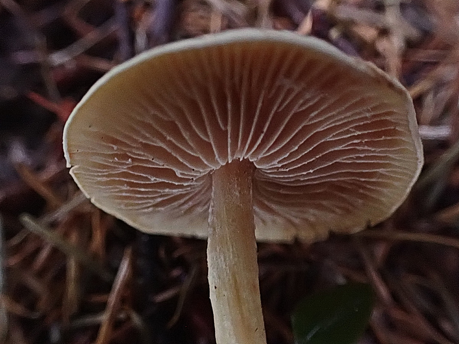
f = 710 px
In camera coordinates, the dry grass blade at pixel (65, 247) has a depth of 10 cm.
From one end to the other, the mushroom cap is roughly 4 cm.
